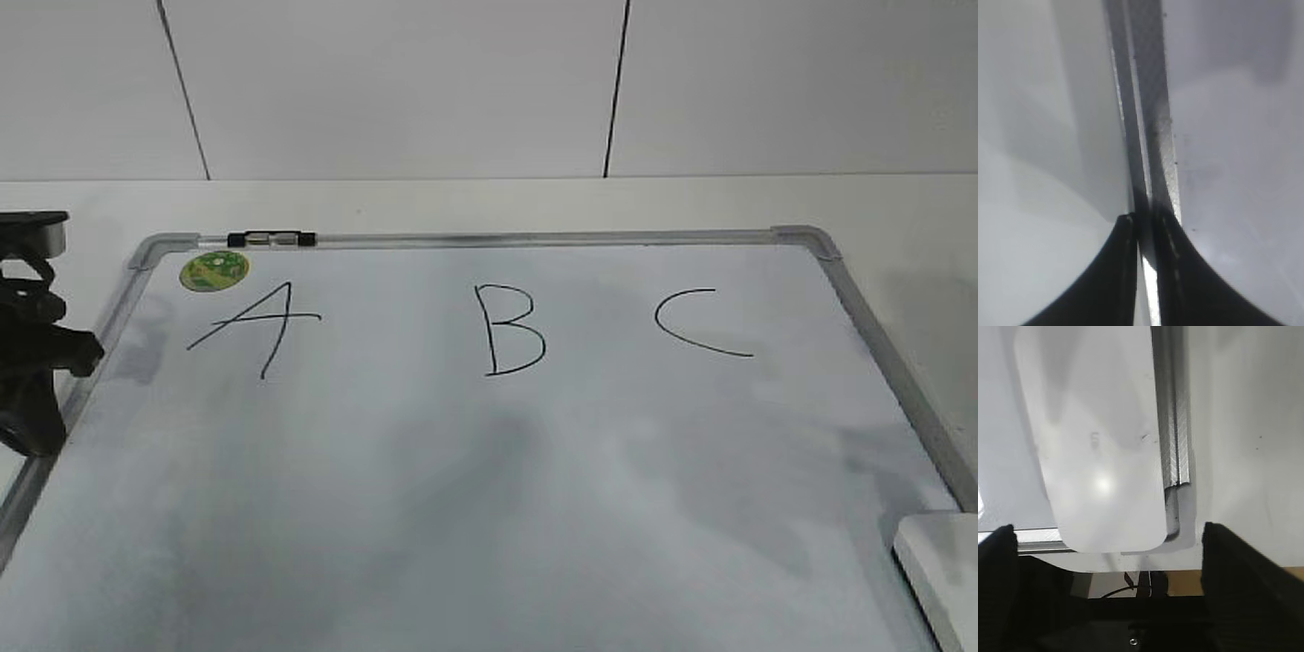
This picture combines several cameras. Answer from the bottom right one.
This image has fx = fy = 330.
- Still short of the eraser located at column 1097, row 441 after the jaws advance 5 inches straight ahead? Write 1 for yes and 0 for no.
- 0
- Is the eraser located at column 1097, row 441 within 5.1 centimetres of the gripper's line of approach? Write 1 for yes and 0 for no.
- 1
